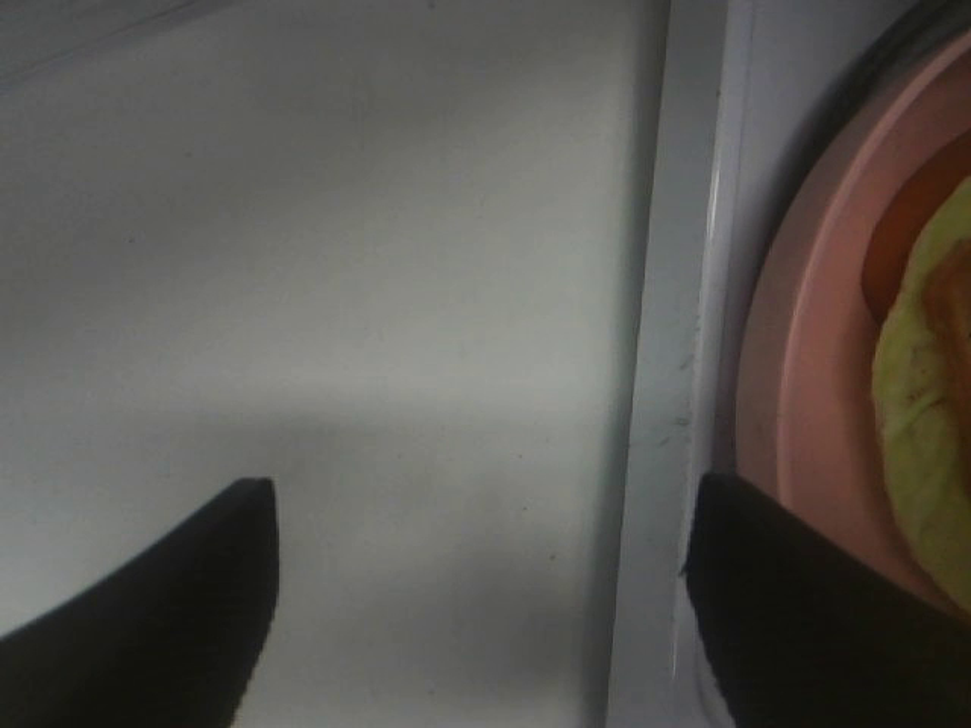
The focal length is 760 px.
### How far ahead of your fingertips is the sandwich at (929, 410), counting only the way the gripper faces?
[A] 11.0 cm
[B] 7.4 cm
B

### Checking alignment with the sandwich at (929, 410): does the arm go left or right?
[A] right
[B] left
A

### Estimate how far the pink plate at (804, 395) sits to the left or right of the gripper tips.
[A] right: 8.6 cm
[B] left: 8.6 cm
A

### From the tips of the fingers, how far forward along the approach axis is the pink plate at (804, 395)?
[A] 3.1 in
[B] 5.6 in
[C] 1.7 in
A

